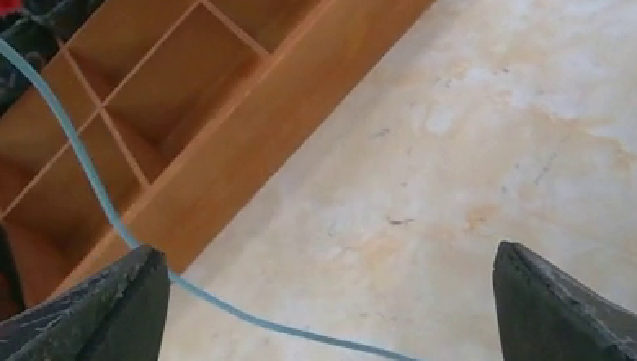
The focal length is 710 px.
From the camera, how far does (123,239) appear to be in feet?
1.12

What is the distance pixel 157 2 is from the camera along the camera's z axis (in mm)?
466

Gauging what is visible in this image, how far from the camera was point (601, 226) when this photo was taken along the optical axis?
0.26 m

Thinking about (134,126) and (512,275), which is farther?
(134,126)

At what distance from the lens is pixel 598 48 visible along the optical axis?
293mm

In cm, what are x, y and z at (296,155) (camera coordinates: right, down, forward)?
(-1.1, -1.3, 36.4)

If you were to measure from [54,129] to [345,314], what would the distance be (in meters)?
0.27

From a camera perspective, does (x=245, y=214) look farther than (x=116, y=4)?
No

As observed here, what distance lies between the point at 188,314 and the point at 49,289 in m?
0.08

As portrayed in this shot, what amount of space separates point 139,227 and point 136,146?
5.9cm

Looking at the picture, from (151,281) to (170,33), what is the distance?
0.915 ft

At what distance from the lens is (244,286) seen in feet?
1.13

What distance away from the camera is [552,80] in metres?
0.30

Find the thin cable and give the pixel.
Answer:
(77, 147)

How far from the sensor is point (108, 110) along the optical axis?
39.7 cm

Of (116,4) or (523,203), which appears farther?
(116,4)

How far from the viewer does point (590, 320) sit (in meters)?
0.10

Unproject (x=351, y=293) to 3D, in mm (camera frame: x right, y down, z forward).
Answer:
(15, 49, 308)
